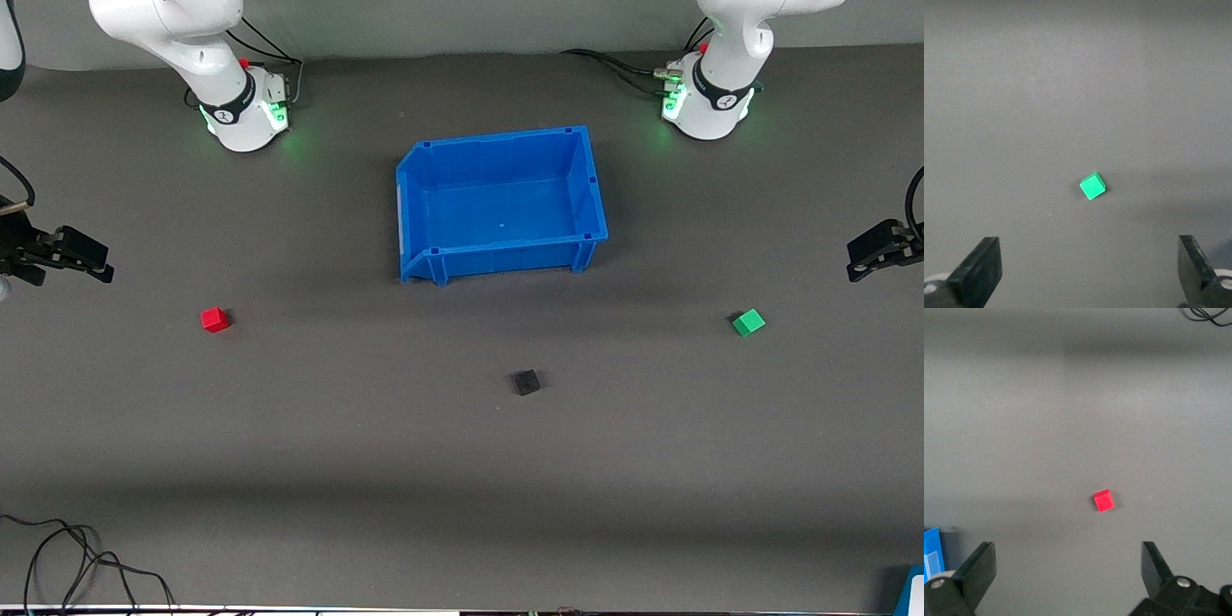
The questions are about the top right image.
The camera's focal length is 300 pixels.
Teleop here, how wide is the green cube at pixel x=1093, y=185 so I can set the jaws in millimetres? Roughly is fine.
43

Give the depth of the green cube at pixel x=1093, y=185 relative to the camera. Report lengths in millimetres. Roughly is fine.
569

